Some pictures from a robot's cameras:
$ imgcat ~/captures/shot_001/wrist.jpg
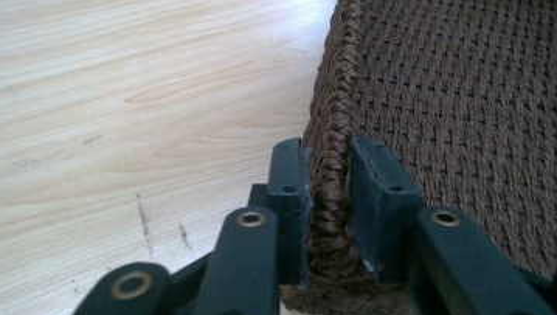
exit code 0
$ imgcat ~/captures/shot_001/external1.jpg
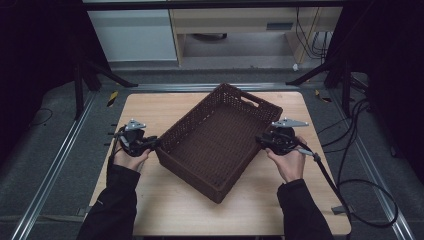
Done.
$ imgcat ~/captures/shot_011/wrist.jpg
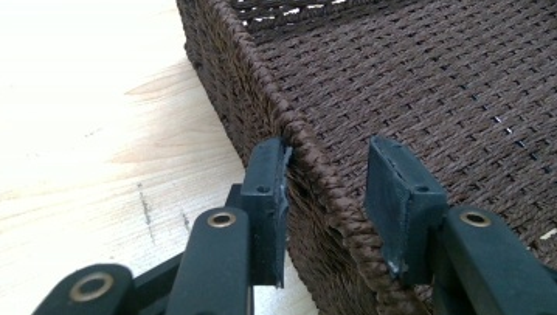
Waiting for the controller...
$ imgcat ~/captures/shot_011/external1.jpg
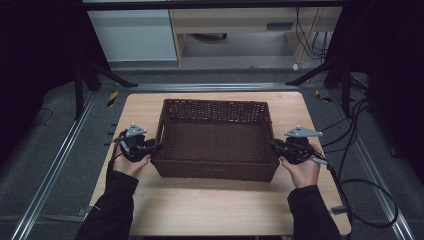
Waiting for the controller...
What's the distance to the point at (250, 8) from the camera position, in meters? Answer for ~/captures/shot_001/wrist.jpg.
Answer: Approx. 0.322 meters.
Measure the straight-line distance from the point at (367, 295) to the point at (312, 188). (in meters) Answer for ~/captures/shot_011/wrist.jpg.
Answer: Approx. 0.033 meters.
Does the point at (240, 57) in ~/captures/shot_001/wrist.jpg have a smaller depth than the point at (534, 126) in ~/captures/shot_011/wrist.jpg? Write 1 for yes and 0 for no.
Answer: 0
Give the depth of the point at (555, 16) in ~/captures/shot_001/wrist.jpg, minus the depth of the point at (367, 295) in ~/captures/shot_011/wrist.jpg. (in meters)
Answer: 0.239 meters.
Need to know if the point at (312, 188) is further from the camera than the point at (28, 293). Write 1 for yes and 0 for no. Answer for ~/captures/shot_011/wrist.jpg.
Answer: 0
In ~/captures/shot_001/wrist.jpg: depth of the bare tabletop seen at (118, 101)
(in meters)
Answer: Approx. 0.257 meters.
